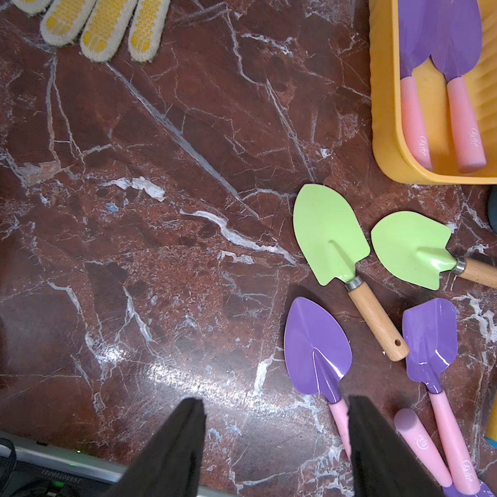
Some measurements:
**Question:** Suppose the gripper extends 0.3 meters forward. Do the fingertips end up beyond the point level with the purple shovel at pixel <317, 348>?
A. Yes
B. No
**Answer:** A

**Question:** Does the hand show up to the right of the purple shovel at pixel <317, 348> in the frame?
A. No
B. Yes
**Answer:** A

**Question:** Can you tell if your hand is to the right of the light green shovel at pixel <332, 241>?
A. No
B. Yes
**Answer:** A

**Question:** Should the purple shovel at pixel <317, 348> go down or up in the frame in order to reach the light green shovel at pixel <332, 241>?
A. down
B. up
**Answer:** B

